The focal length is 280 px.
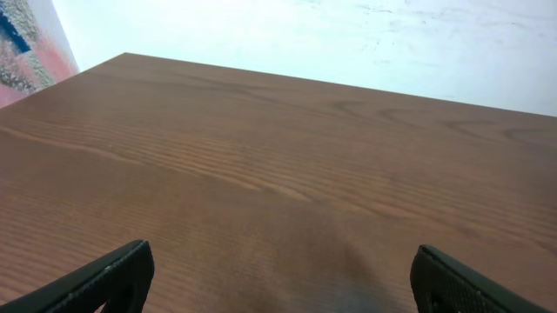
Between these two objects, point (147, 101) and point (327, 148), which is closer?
point (327, 148)

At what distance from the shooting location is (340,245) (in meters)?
0.281

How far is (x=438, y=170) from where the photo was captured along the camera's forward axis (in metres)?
0.385

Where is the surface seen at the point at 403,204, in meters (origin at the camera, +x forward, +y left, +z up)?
(0.331, -0.144, -0.056)

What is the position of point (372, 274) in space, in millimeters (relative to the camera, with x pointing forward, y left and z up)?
(258, -85, -108)

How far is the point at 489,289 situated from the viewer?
0.064 meters

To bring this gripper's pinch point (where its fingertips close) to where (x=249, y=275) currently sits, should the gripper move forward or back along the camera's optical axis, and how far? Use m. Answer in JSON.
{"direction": "forward", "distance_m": 0.157}

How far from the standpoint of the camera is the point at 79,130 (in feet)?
1.364

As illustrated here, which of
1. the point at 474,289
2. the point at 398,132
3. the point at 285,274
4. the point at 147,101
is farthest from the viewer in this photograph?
the point at 147,101

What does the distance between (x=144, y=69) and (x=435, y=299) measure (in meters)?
0.670

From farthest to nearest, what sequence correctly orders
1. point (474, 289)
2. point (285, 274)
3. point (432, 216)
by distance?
point (432, 216) → point (285, 274) → point (474, 289)

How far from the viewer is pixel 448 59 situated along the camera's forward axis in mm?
546

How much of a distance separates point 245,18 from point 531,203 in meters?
0.574

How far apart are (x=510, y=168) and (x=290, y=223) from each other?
337 mm

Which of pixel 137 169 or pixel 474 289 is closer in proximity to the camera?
pixel 474 289

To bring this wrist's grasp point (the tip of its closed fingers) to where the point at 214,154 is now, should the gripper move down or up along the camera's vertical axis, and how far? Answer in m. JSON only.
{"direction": "up", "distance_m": 0.037}

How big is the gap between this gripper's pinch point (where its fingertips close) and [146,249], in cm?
4.4

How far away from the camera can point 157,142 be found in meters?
0.402

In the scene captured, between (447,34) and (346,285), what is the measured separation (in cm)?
51.0

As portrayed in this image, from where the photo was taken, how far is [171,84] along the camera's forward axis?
0.553 m

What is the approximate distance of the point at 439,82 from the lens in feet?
1.879

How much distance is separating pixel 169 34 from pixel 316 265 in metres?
0.622

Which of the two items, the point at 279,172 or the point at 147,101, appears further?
the point at 147,101

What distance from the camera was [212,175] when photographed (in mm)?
353

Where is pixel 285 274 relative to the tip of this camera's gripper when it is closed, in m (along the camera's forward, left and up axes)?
(0.159, -0.005, -0.072)

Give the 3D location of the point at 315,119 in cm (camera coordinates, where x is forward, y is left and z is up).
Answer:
(47.7, -5.9, 6.3)

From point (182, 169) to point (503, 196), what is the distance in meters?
0.406
